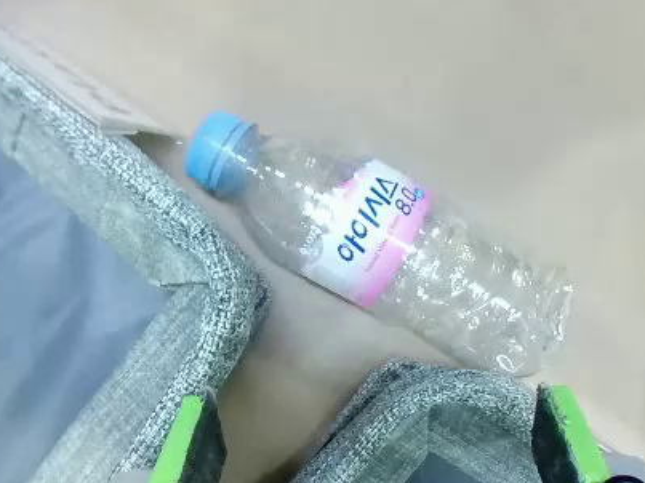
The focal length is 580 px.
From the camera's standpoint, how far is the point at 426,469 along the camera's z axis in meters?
0.241

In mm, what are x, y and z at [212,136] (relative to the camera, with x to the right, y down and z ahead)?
(-44, -42, 225)

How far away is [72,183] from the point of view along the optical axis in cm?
23.3

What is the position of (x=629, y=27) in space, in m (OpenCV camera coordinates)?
(0.181, -0.129, 0.295)

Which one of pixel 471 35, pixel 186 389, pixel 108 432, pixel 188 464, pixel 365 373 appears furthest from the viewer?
pixel 471 35

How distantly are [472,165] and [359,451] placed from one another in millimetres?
158

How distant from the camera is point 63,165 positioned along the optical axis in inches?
9.00

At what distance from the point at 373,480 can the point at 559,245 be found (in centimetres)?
14.5

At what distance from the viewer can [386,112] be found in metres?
0.274

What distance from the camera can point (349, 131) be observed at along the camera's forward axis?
0.891 ft

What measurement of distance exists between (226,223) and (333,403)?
0.094 meters

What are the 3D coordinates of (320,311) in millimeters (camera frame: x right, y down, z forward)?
(-1, 31, 258)

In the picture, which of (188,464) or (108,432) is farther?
(108,432)

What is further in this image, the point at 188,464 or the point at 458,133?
the point at 458,133

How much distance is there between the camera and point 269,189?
0.717ft

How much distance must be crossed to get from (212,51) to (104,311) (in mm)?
133

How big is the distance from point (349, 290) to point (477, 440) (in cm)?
9.0

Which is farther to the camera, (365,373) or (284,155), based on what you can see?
(365,373)

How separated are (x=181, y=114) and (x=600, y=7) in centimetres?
24.4

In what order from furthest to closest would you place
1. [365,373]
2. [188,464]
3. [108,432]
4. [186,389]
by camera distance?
[365,373]
[108,432]
[186,389]
[188,464]

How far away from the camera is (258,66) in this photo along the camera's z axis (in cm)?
27.3

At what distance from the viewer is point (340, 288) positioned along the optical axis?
22.2 cm

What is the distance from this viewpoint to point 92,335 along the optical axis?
0.241m
